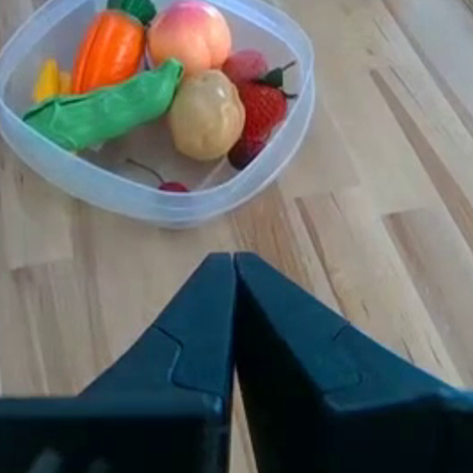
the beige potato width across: 44 mm
